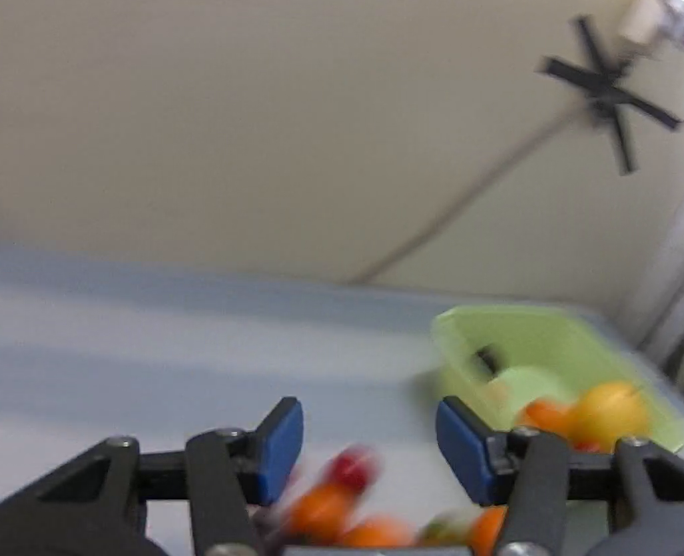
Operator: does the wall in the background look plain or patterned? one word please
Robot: plain
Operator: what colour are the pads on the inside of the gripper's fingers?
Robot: dark blue
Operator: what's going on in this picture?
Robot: a black gripper with blue pads is held over a pale surface with some blurry, colourful round fruit-like items, next to a green container holding more of them.
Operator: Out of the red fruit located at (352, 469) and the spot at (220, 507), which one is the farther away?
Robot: The red fruit located at (352, 469).
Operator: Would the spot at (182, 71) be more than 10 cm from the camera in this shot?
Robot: Yes.
